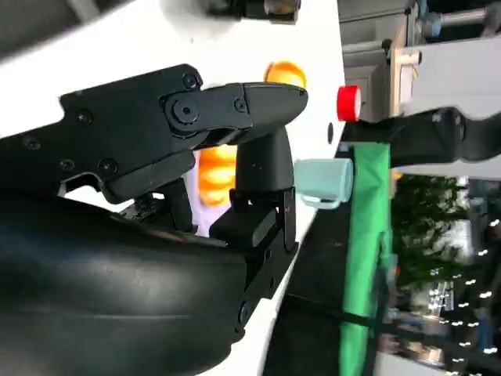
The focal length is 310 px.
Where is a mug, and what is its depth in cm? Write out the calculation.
Pixel: (325, 180)
Endpoints: (323, 159), (323, 208)
Span in the image = 208 − 159 = 49 px
True span ≈ 8.9 cm
Distance from the camera = focal length × true span / span in the image = 310 × 8.9 / 49 = 56.3 cm
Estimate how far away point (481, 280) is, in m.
4.213
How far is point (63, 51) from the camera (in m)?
0.191
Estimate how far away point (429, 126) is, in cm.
131.0
